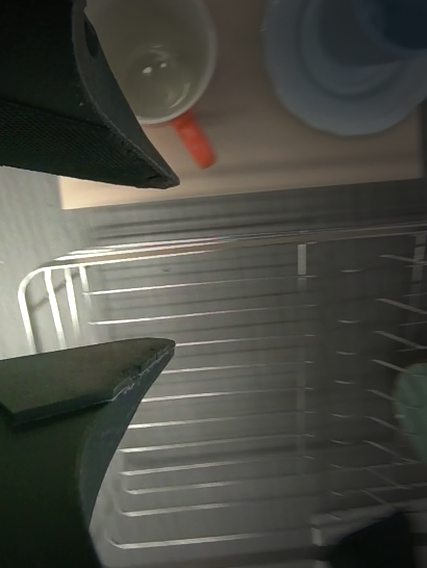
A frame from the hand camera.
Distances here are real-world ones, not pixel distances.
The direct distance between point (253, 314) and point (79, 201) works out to 0.19m.
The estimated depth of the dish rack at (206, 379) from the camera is 0.43m.
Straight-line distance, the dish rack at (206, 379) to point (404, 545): 0.23m.
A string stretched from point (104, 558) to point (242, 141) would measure 0.52m.
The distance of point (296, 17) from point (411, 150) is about 0.14m.
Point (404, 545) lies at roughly 0.23m from the camera.
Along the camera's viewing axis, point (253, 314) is 0.40m out.
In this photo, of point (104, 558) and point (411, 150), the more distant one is point (104, 558).
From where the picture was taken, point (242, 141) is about 0.34m away.
